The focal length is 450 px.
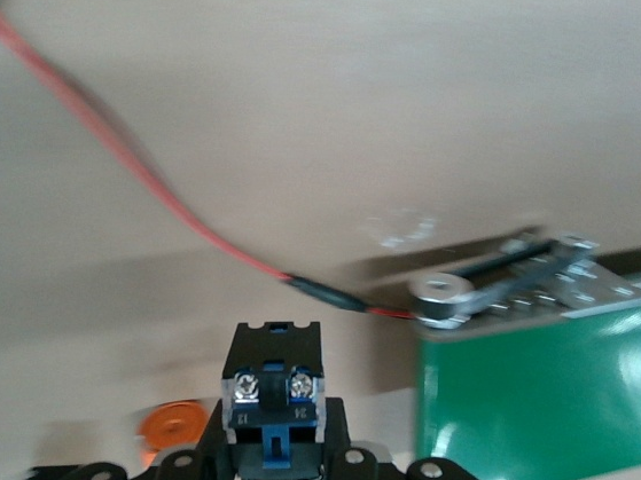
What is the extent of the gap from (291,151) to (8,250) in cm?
16.3

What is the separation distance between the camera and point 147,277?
0.844 feet

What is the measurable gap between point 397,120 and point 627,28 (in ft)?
0.462

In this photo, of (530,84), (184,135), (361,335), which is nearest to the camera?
(184,135)

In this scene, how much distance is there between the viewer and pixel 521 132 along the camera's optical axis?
27.0 centimetres

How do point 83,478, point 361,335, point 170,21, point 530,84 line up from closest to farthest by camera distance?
point 83,478
point 170,21
point 530,84
point 361,335

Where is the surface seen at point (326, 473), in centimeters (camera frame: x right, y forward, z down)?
(0.2, 12.1, 6.5)

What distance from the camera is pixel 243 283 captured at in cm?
27.2

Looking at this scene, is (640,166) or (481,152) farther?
(640,166)

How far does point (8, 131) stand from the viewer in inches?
8.34

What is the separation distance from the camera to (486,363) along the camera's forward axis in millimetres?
248

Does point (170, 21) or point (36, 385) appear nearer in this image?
point (170, 21)

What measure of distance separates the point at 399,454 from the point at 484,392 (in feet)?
0.478

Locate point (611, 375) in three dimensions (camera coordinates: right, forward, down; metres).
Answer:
(0.179, 0.273, 0.083)

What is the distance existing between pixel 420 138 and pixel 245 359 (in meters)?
0.174

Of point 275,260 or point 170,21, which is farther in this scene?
point 275,260

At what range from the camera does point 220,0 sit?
0.210 metres

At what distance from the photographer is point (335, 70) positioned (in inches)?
9.19

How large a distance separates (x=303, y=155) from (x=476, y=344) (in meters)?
0.140

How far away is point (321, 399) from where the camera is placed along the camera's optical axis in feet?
0.435

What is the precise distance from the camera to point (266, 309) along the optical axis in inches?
11.15

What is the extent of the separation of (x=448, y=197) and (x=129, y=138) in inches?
7.34

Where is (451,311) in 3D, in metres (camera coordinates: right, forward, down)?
(0.067, 0.227, 0.036)
